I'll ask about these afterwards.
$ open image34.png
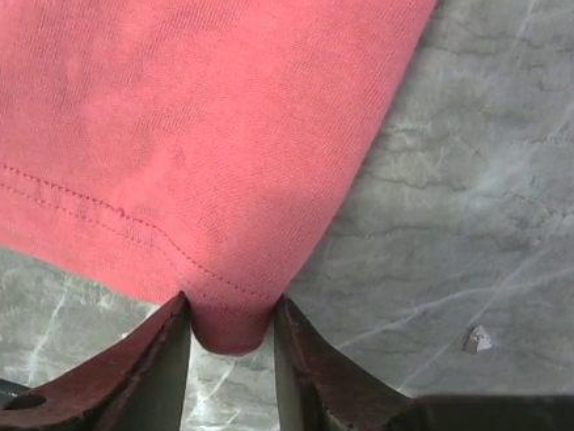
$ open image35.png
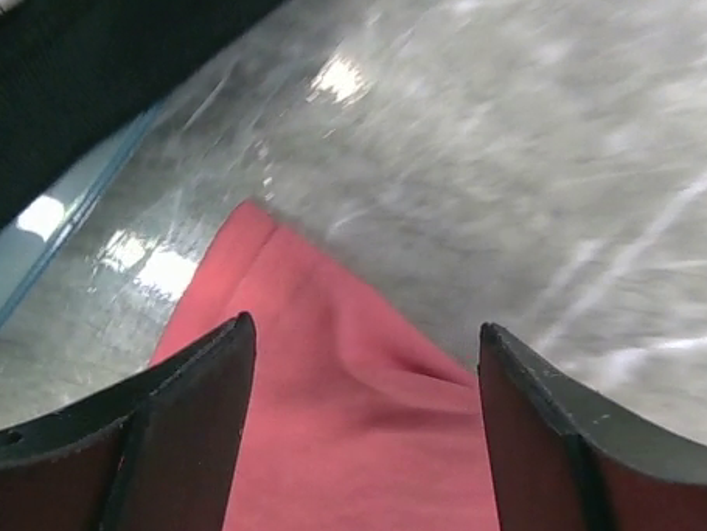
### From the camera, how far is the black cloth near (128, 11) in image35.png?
About 9.7 cm

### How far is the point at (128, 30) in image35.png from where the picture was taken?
About 9.9 cm

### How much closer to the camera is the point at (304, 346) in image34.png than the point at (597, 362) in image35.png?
10.7 cm

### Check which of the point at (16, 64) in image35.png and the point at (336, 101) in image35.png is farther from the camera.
The point at (336, 101) in image35.png

